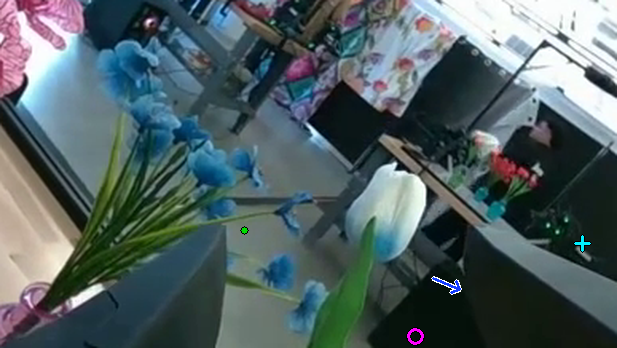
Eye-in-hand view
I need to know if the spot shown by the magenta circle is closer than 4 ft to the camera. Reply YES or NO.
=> NO.
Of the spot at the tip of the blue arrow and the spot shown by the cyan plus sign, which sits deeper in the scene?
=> The spot shown by the cyan plus sign.
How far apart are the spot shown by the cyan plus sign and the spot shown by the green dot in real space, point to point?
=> 6.4 ft.
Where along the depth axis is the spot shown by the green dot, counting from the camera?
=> 9.3 ft.
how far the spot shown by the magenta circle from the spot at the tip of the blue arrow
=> 1.1 ft.
